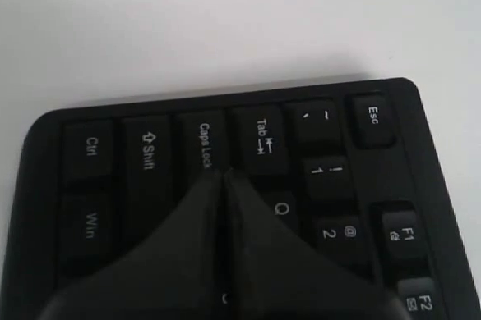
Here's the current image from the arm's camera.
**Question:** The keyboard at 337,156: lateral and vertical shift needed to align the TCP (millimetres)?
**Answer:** Slide 37mm to the right and 13mm up.

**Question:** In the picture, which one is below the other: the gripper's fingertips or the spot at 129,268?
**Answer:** In the picture, the spot at 129,268 is below the gripper's fingertips.

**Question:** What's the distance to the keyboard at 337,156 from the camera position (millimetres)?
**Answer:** Around 131mm.

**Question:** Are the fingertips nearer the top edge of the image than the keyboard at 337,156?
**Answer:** No.

